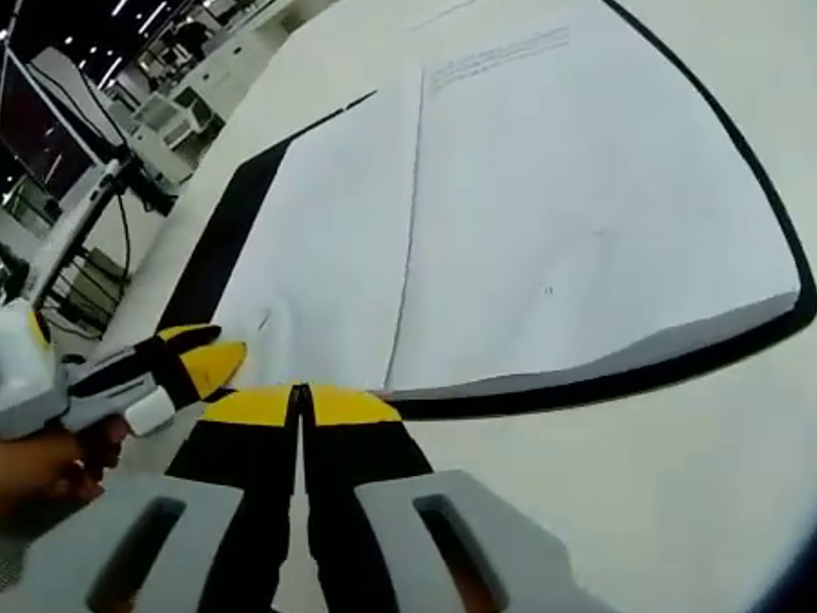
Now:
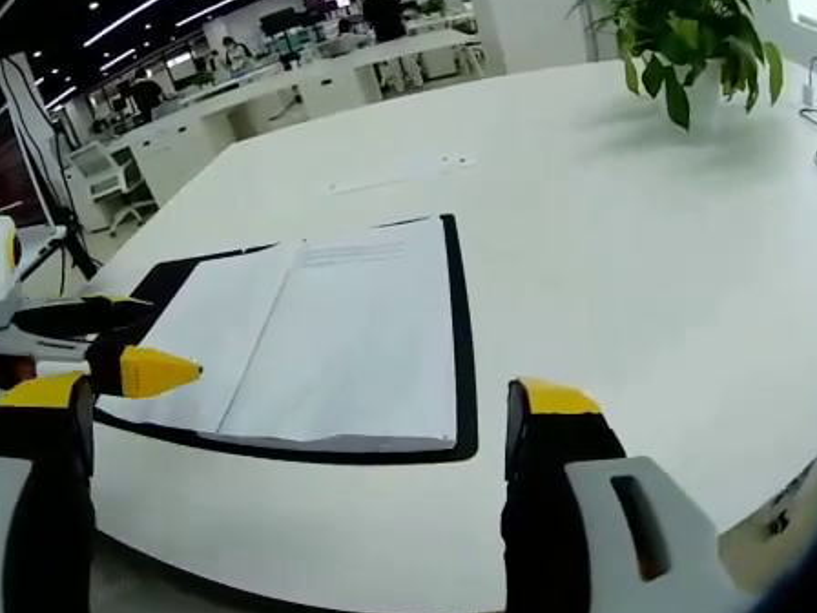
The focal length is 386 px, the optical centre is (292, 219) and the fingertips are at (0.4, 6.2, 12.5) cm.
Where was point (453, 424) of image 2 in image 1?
[792, 263]
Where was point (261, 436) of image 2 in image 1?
[485, 379]
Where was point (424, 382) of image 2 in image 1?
[728, 205]
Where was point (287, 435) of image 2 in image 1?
[536, 365]
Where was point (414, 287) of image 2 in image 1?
[618, 67]
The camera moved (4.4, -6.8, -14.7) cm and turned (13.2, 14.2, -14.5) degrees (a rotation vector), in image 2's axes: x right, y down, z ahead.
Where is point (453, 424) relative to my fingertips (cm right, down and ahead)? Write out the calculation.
In image 1: (792, 263)
Lens distortion: too large to triangulate
Estimated depth ≈ 21.7 cm
Right of the camera ≈ 10.8 cm
Down from the camera ≈ 13.8 cm
From the fingertips = (right, down, depth) − fingertips = (10.8, 13.8, 21.7) − (0.4, 6.2, 12.5) = (10.4, 7.6, 9.2) cm
Between the fingers? no
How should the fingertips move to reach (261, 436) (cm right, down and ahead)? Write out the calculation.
In image 1: (485, 379)
Lens distortion: too large to triangulate
Estimated depth ≈ 26.3 cm
Right of the camera ≈ -2.3 cm
Down from the camera ≈ 16.7 cm
From the fingertips = (right, down, depth) − fingertips = (-2.3, 16.7, 26.3) − (0.4, 6.2, 12.5) = (-2.7, 10.5, 13.8) cm
Between the fingers? no
